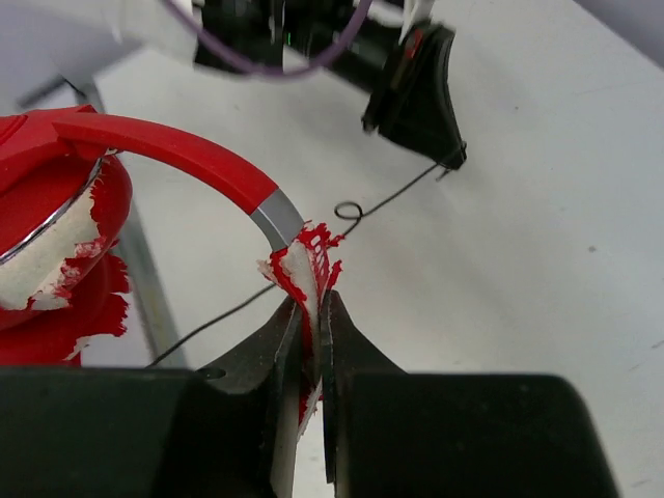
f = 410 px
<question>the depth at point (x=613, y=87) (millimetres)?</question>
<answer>Estimated at 510 millimetres.</answer>
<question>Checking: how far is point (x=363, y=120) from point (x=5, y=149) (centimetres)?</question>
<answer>I'd say 30.0 centimetres.</answer>
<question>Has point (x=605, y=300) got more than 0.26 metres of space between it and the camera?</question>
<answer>Yes.</answer>
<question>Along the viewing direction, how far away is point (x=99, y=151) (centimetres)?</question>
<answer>Approximately 13.0 centimetres.</answer>
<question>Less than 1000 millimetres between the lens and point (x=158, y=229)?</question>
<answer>Yes.</answer>
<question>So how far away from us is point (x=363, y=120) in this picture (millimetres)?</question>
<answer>Depth: 376 millimetres.</answer>
